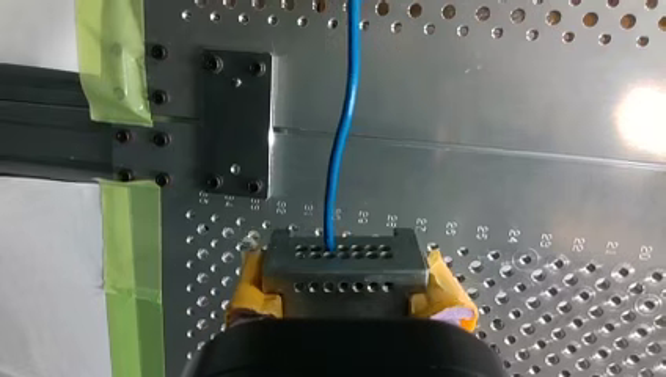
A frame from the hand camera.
true width of the black rectangular bracket plate @ column 234, row 74	5cm.
max dimension of the black rectangular bracket plate @ column 234, row 74	10cm.
distance camera to the black rectangular bracket plate @ column 234, row 74	32cm.
